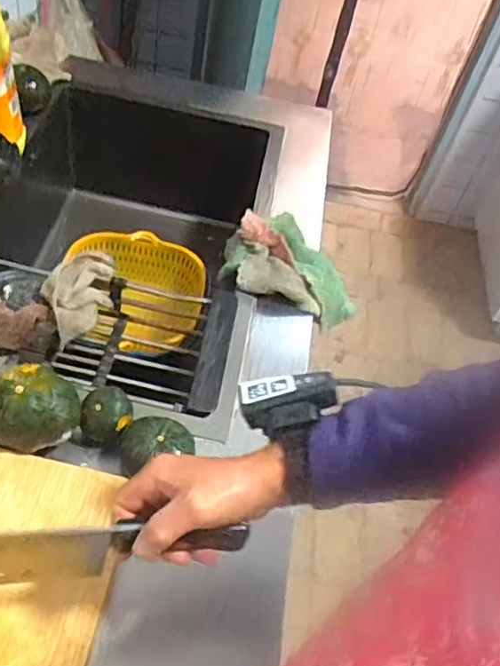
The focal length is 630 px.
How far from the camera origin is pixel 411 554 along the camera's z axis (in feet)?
0.906

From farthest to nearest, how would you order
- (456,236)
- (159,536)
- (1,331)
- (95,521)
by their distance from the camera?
1. (456,236)
2. (1,331)
3. (95,521)
4. (159,536)

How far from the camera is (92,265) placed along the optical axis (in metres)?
0.816

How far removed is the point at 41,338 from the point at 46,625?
383 mm

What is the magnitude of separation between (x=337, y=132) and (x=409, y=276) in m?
0.719

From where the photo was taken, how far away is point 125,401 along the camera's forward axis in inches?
24.56

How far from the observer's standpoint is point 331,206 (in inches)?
99.70

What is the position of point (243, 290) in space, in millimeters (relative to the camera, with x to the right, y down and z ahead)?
(-10, -52, 825)

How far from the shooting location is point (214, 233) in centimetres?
121.7

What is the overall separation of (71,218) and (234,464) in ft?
2.995

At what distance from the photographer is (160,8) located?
2.031 meters

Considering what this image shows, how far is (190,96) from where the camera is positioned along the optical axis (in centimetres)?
112.3

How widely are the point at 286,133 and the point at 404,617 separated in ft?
3.366

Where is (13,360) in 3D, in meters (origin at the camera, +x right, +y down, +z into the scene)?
(-0.298, 0.035, 0.776)

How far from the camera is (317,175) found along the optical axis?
1227mm

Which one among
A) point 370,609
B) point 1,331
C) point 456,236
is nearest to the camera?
point 370,609

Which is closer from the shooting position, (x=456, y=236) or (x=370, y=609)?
(x=370, y=609)

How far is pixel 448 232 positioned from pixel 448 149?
1.033 ft

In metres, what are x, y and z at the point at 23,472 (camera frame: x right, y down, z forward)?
(-0.215, 0.133, 0.575)

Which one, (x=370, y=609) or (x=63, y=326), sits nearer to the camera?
(x=370, y=609)

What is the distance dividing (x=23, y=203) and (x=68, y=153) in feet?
0.427

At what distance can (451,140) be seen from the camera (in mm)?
2361
